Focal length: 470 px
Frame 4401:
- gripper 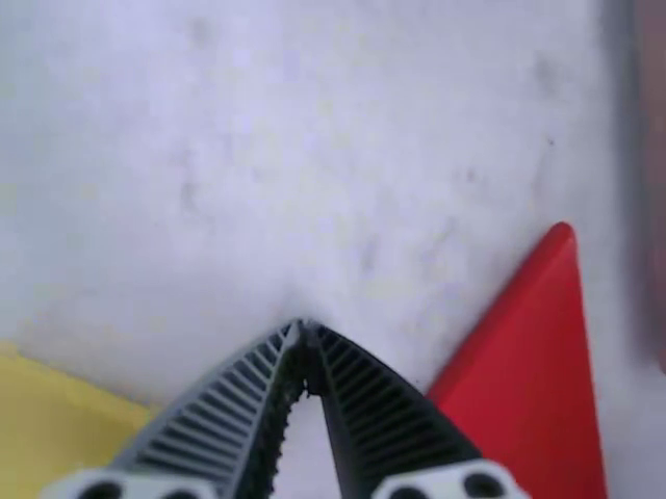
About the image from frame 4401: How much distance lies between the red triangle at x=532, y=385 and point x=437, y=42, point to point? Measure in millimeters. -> 79 millimetres
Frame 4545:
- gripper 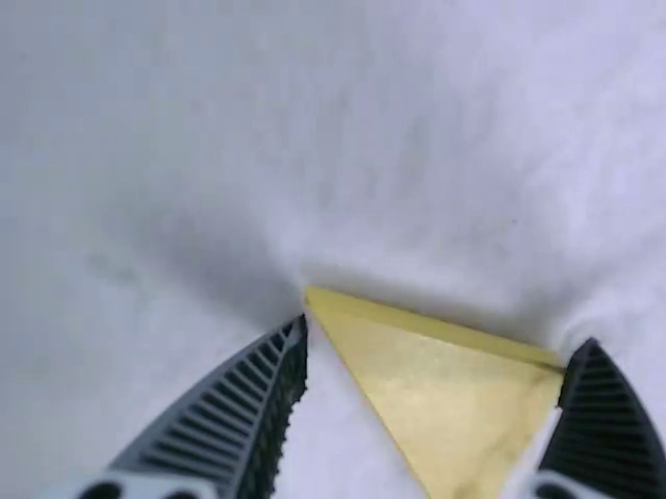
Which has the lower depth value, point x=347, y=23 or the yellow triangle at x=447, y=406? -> point x=347, y=23
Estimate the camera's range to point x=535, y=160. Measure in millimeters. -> 100 millimetres
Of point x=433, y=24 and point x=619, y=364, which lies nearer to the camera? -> point x=433, y=24
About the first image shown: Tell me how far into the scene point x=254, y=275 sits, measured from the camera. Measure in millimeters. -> 111 millimetres
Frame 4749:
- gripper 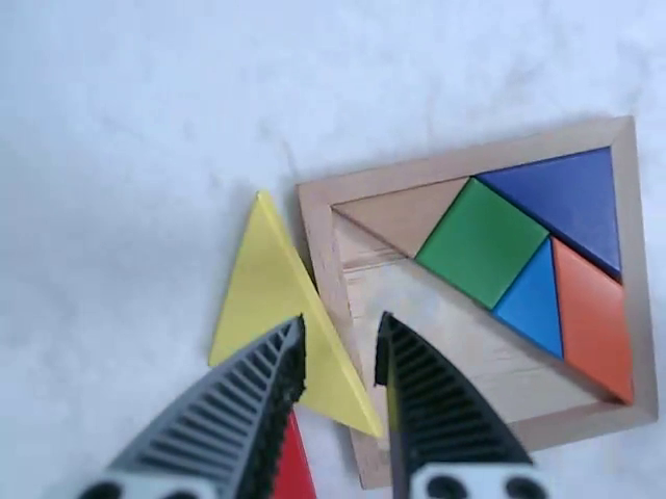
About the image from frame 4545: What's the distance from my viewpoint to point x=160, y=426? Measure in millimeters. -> 86 millimetres
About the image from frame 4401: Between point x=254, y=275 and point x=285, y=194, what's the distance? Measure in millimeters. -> 21 millimetres
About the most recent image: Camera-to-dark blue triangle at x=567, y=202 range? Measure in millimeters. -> 163 millimetres
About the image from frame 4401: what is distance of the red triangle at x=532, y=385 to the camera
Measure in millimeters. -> 108 millimetres
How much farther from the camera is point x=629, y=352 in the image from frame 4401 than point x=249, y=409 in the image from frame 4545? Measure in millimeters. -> 20 millimetres
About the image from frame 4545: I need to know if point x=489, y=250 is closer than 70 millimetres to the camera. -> nope
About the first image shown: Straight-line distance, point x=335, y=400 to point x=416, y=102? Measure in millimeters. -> 65 millimetres
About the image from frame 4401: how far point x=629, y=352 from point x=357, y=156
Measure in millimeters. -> 80 millimetres
